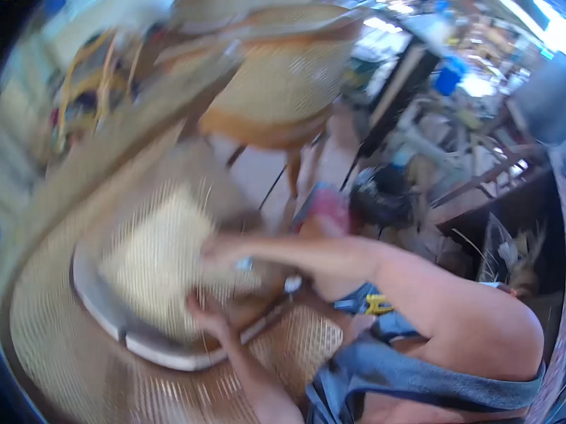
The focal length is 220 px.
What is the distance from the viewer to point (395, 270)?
257 millimetres

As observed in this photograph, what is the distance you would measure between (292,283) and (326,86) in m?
0.598

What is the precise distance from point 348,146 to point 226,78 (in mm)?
1353

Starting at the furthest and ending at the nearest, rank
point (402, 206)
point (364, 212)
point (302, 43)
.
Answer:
point (364, 212) > point (402, 206) > point (302, 43)

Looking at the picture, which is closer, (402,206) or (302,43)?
(302,43)

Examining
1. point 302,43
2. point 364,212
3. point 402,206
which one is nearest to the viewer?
point 302,43

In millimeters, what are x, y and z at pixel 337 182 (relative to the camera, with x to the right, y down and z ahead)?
(298, -164, 1173)

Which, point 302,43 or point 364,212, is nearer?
point 302,43

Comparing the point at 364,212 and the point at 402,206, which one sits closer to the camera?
the point at 402,206

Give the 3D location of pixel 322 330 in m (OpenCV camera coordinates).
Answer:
(0.088, 0.279, 0.448)

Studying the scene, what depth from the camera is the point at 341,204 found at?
107.2 cm

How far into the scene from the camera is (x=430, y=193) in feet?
3.224

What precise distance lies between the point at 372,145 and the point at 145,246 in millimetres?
1100

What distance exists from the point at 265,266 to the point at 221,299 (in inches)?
6.09

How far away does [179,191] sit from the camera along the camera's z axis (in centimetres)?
44.3

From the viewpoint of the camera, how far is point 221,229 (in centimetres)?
51.0

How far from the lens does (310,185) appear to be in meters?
1.107

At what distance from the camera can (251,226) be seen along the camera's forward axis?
540mm

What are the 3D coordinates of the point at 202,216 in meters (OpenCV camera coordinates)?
(-0.186, 0.011, 0.476)

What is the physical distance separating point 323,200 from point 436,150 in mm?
679

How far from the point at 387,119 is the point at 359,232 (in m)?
0.589

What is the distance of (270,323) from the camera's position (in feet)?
1.791

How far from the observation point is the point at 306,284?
24.47 inches
